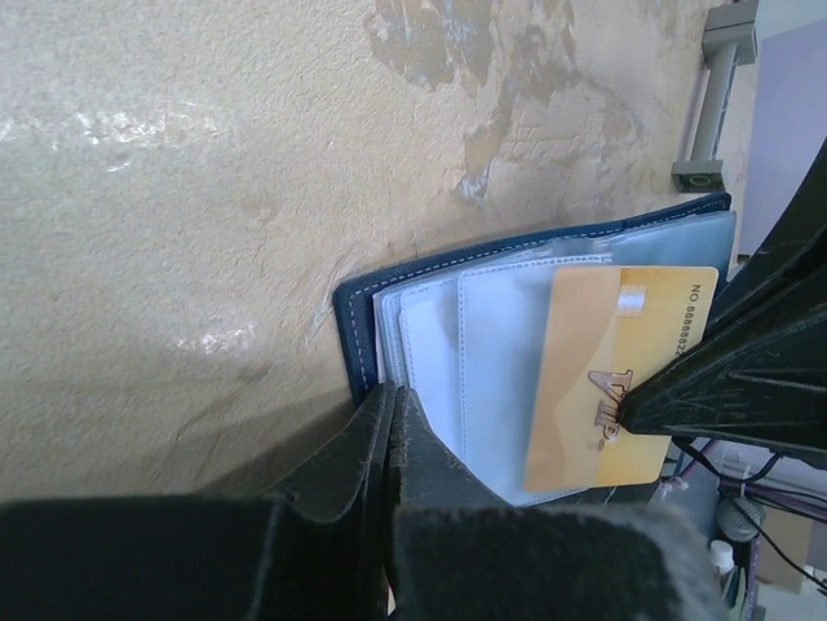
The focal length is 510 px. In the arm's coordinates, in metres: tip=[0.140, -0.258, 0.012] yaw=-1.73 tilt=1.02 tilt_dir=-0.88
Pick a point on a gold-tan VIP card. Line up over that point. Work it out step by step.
Gold-tan VIP card: at (622, 322)
Where the gripper would land: (379, 393)
Gap right in the image ≈ 0.058 m
Gap up in the image ≈ 0.021 m
Image right, in the arm's axes = (cos(yaw), sin(yaw)) = (cos(-1.73), sin(-1.73)) = (-0.159, -0.987)
Image up, in the arm's axes = (-sin(yaw), cos(yaw)) = (0.987, -0.159)
Move = gap right × image right + gap up × image up = 0.058 × (-0.159, -0.987) + 0.021 × (0.987, -0.159) = (0.012, -0.061) m
Target = tip + move = (0.140, -0.258) + (0.012, -0.061) = (0.152, -0.319) m
Length of the move = √(0.012² + (-0.061)²) = 0.062 m
Lined up before the move (within 0.02 m)? 0.062 ≥ 0.02, so no
